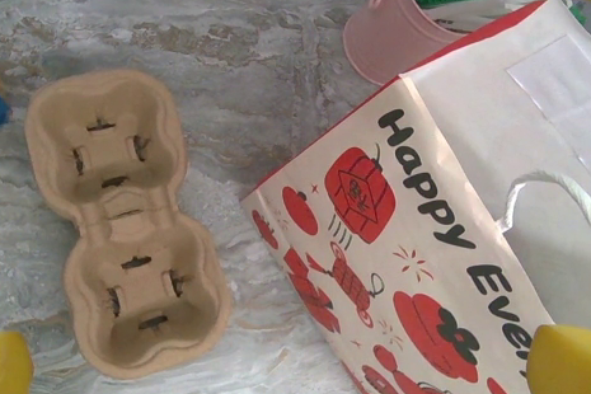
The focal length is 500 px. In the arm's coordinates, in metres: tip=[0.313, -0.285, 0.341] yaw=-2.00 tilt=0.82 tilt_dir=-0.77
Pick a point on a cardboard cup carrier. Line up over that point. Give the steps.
Cardboard cup carrier: at (123, 220)
Where the gripper would land: (138, 339)
Offset right in the picture ≈ -0.018 m
Offset up in the picture ≈ 0.078 m
Picture right, in the arm's axes = (cos(yaw), sin(yaw)) = (cos(-2.00), sin(-2.00)) = (-0.416, -0.909)
Picture up, in the arm's axes = (-sin(yaw), cos(yaw)) = (0.909, -0.416)
Move = offset right × picture right + offset up × picture up = -0.018 × (-0.416, -0.909) + 0.078 × (0.909, -0.416) = (0.078, -0.016) m
Target = tip + move = (0.313, -0.285) + (0.078, -0.016) = (0.391, -0.301) m
Length of the move = √(0.078² + (-0.016)²) = 0.080 m
Lined up before the move (within 0.02 m)? 0.080 ≥ 0.02, so no
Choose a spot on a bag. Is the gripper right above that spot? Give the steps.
Bag: at (428, 271)
Where the gripper would land: (138, 339)
Offset right in the picture ≈ 0.117 m
Offset up in the picture ≈ 0.032 m
Picture right, in the arm's axes = (cos(yaw), sin(yaw)) = (cos(-2.00), sin(-2.00)) = (-0.416, -0.909)
Picture up, in the arm's axes = (-sin(yaw), cos(yaw)) = (0.909, -0.416)
Move = offset right × picture right + offset up × picture up = 0.117 × (-0.416, -0.909) + 0.032 × (0.909, -0.416) = (-0.020, -0.120) m
Target = tip + move = (0.313, -0.285) + (-0.020, -0.120) = (0.293, -0.405) m
Length of the move = √((-0.020)² + (-0.120)²) = 0.122 m
Lined up (within 0.02 m)? 0.122 ≥ 0.02, so no
